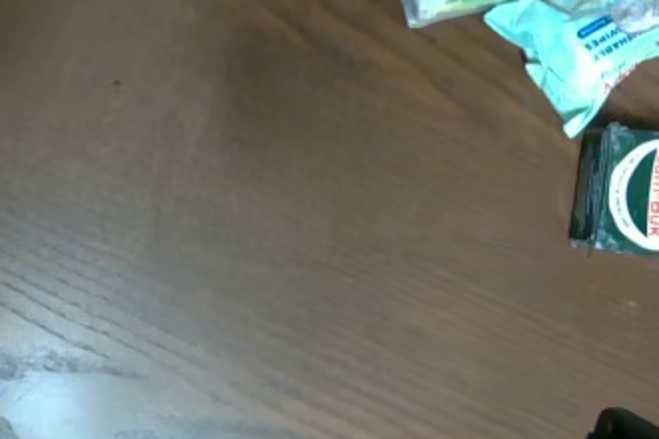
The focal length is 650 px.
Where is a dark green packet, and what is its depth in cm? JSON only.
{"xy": [646, 174], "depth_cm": 32.2}
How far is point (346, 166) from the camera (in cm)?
32.7
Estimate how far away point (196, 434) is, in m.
0.322
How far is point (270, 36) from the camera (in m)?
0.320
